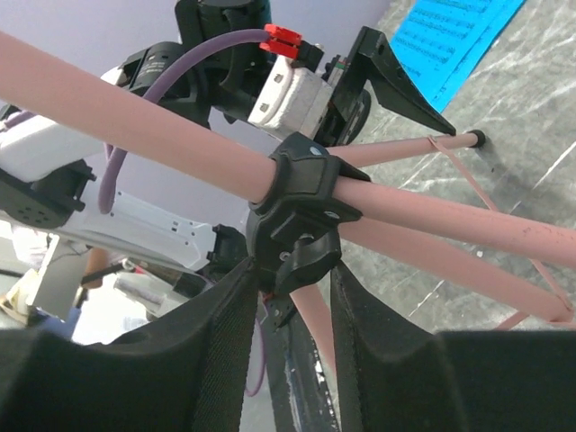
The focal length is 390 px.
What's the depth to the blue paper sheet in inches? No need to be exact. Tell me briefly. 21 inches or so.
